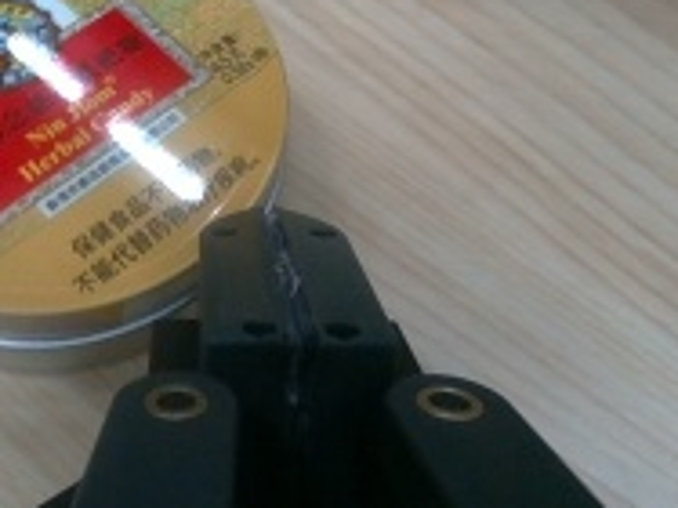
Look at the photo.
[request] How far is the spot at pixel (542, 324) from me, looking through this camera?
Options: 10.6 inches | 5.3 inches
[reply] 5.3 inches
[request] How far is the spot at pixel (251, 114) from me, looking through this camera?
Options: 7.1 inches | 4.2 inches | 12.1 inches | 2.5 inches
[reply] 4.2 inches
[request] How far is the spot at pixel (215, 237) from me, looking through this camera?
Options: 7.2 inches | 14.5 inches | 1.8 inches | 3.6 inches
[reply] 3.6 inches
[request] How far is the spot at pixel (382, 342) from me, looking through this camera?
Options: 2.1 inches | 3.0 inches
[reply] 3.0 inches
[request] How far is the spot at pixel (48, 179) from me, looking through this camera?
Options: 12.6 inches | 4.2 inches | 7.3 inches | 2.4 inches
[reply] 4.2 inches
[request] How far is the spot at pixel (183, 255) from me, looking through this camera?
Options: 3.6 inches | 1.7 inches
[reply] 3.6 inches
